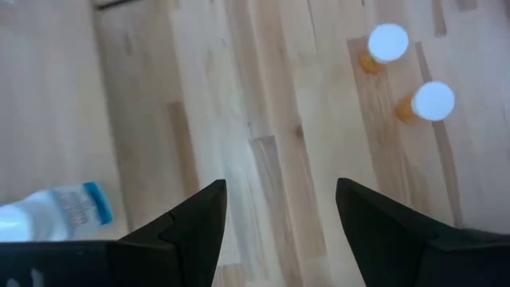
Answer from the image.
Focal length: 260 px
need width of the white cap at (388, 40)
Measure in mm. Roughly is fine. Say it as you would aloud. Answer: Forty-eight millimetres.
what depth is the white bottle at (62, 214) at
Measure in mm. Roughly is fine. Say it as you would aloud. Answer: Two hundred ten millimetres.
